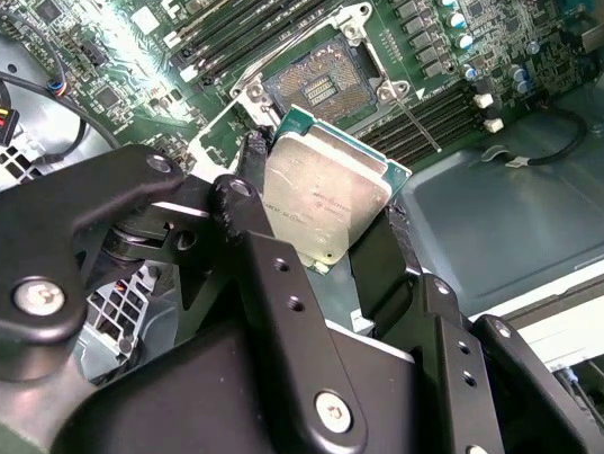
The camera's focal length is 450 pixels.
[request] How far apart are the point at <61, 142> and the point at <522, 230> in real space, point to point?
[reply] About 311 mm.
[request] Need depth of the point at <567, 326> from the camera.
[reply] About 208 mm.
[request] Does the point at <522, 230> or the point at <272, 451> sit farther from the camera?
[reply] The point at <522, 230>.
